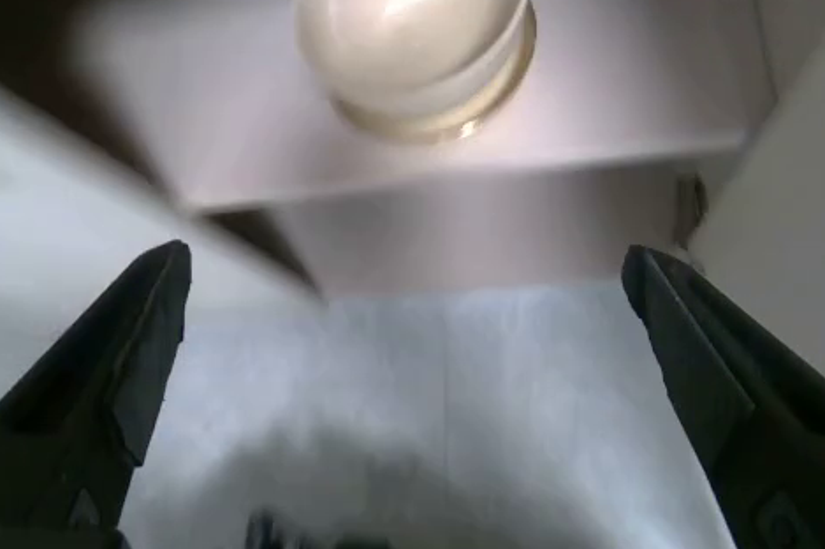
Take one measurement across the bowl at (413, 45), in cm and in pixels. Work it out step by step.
Real span ≈ 14.2 cm
Endpoints: (299, 45), (523, 45)
Span in the image = 523 - 299 = 224 px
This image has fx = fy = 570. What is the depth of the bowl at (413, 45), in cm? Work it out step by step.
Distance from the camera = focal length · real span / span in the image = 570 · 14.2 / 224 = 36.1 cm
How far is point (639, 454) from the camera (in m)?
0.67
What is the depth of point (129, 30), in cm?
51.2
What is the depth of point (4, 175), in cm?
34.0
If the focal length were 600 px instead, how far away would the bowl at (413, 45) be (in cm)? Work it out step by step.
Distance from the camera = focal length · real span / span in the image = 600 · 14.2 / 224 = 38.0 cm
